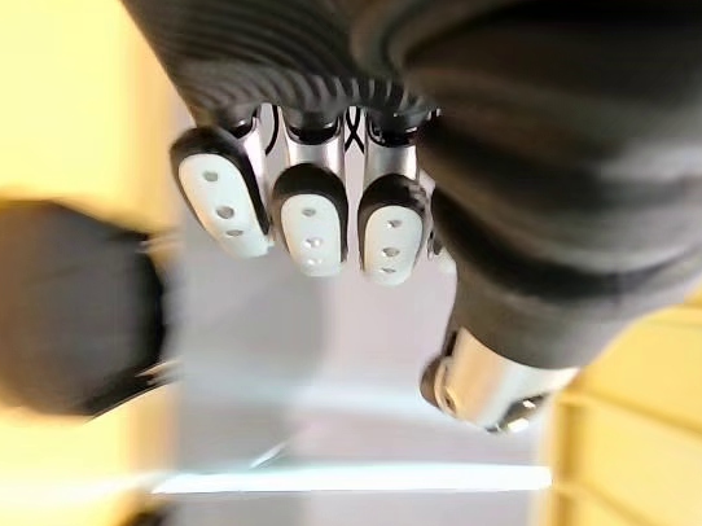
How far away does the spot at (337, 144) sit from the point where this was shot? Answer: The estimated depth of the spot at (337, 144) from the camera is 12.5 cm.
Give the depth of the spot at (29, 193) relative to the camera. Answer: The distance between the camera and the spot at (29, 193) comes out to 19.8 cm.
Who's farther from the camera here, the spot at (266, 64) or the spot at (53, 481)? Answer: Out of the spot at (266, 64) and the spot at (53, 481), the one further from the camera is the spot at (53, 481).
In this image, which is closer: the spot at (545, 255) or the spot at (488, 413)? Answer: For the spot at (545, 255) versus the spot at (488, 413), closer to the camera is the spot at (545, 255).
